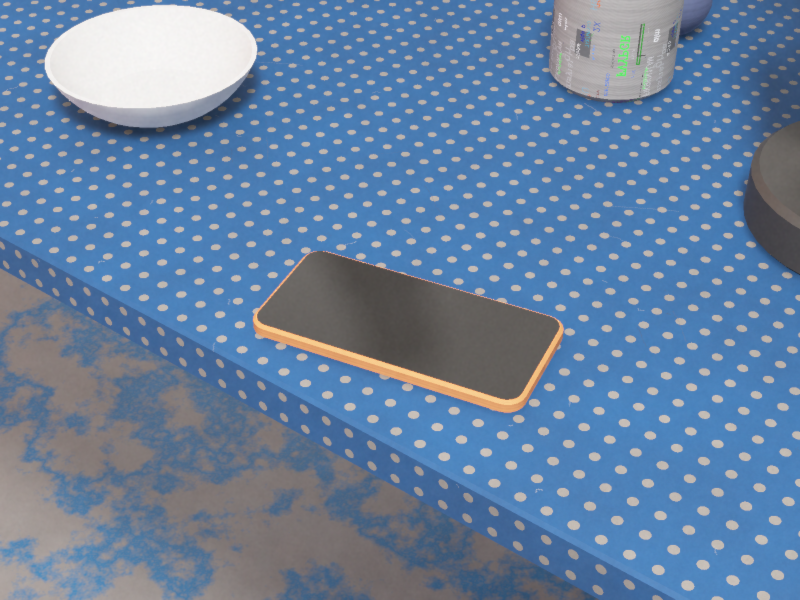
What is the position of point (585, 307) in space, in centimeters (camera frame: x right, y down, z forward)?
(9.9, 0.4, 72.4)

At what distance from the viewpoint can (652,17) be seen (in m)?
0.845

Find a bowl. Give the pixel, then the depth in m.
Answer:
(151, 64), 0.913 m

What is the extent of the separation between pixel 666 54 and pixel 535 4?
0.154 meters

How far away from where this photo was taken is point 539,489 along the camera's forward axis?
0.622 metres

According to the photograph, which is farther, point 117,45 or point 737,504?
point 117,45

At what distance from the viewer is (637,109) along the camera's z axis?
881 mm

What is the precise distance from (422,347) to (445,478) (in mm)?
81

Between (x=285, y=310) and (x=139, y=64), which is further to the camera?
(x=139, y=64)

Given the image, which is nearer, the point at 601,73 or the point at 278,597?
the point at 601,73

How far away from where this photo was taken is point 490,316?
70.5 cm

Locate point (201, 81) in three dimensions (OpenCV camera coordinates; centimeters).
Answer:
(-13.2, -14.5, 90.0)

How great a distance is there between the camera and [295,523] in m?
1.594

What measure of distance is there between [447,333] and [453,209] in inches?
4.79

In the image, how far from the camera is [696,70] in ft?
3.020

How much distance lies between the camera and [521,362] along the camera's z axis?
0.677m

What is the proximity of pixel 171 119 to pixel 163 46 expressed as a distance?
106 millimetres

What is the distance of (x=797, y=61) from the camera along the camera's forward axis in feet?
3.053
